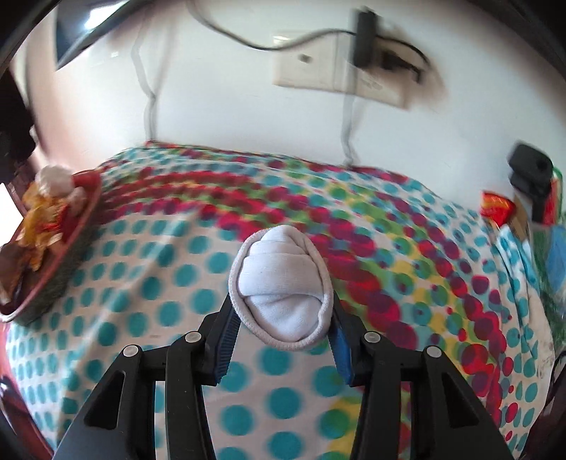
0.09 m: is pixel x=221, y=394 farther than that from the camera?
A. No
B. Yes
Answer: B
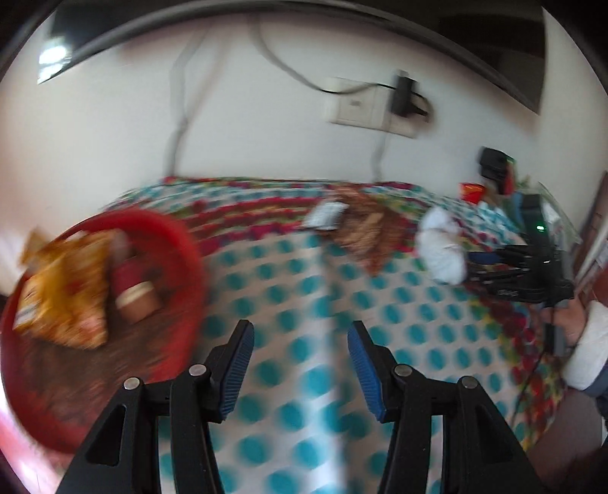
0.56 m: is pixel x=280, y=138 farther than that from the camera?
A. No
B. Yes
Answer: A
